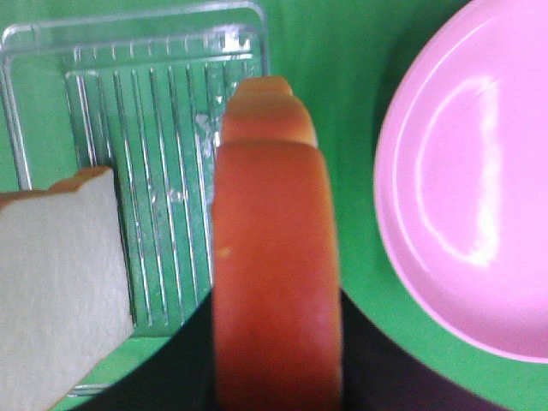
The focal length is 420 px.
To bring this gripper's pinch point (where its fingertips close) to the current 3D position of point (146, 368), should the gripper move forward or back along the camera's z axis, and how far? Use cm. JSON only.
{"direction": "back", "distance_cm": 4.9}

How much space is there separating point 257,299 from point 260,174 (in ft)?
0.064

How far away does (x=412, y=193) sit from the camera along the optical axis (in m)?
0.250

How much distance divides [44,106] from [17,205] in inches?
4.01

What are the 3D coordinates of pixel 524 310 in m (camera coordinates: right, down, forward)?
(0.154, 0.076, 0.261)

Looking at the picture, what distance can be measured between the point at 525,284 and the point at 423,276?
69 millimetres

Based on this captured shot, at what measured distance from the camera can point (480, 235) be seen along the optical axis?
0.850ft

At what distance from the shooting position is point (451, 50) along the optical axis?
0.748 feet

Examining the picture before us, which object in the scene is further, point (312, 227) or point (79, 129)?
point (79, 129)

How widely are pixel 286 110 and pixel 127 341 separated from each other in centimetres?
25.9

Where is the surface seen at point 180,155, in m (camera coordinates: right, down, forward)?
(-0.058, -0.020, 0.264)

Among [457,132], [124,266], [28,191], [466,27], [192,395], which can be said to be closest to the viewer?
[192,395]

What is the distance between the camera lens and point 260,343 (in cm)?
6.2

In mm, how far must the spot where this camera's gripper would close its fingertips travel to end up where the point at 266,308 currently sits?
60

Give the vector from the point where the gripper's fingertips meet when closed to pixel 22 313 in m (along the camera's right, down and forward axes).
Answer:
(-0.110, 0.024, 0.067)

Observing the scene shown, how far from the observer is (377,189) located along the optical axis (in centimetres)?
23.2

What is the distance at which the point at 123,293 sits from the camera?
0.271 metres

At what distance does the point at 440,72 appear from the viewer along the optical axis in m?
0.234

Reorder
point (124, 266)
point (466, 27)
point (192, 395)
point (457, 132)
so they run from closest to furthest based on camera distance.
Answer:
point (192, 395)
point (466, 27)
point (457, 132)
point (124, 266)

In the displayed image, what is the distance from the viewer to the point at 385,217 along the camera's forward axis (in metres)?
0.237

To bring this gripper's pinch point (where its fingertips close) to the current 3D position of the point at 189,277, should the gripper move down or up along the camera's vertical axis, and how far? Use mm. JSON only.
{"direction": "down", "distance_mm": 28}

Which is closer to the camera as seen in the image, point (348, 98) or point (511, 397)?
point (348, 98)

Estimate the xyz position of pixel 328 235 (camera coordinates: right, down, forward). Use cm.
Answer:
(0.9, 0.8, 6.7)

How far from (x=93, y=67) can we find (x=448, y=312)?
0.838 feet

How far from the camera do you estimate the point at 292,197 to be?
0.067 m

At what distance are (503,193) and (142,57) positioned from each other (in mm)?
229
